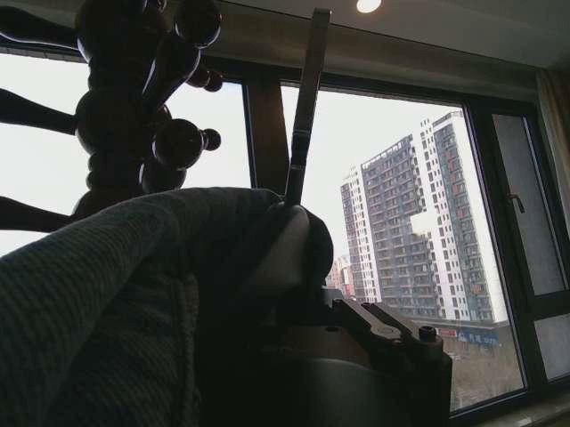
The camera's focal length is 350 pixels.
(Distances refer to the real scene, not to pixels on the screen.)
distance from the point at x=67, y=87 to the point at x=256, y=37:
0.78 metres
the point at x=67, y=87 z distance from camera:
1.34 metres
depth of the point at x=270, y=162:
1.52 metres
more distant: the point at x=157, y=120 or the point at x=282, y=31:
The point at x=282, y=31
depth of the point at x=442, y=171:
1.83 metres
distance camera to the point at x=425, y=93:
1.86 metres
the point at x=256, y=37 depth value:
1.46 metres
